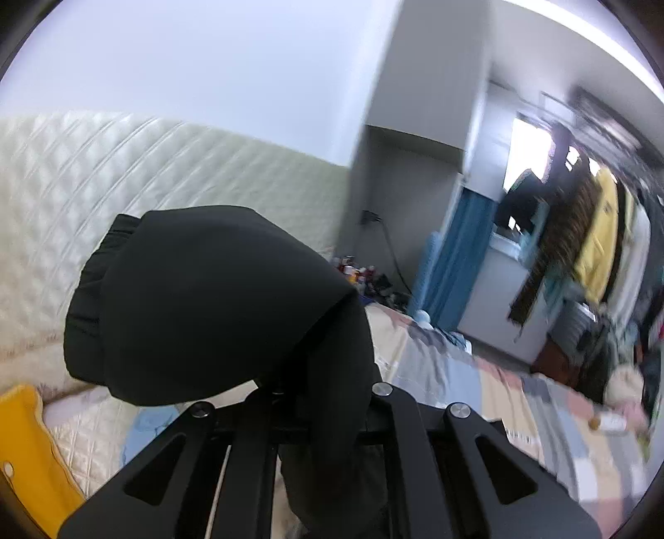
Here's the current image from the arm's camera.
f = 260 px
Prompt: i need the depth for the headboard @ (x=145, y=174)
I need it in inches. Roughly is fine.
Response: around 13 inches

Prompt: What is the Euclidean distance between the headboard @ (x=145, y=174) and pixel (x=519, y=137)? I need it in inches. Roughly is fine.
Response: around 93 inches

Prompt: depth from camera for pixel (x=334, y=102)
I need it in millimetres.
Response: around 859 millimetres

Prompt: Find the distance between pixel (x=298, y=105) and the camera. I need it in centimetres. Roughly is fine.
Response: around 71 centimetres

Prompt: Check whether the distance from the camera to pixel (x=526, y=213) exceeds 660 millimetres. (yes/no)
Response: yes

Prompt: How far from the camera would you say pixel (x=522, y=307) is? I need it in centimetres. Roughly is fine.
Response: around 114 centimetres

